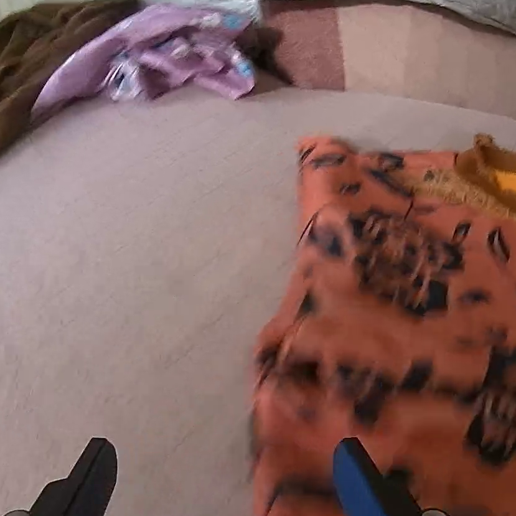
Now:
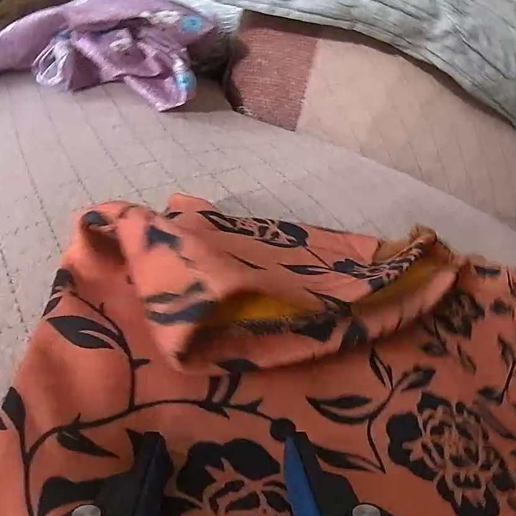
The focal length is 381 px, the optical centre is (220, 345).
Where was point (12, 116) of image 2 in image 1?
[98, 133]
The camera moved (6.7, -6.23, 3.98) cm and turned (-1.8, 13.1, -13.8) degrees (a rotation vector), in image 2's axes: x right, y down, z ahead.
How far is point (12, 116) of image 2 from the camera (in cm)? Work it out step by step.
Match in image 1: (98, 133)
Lens distortion: too large to triangulate
Estimated depth ≈ 34.3 cm
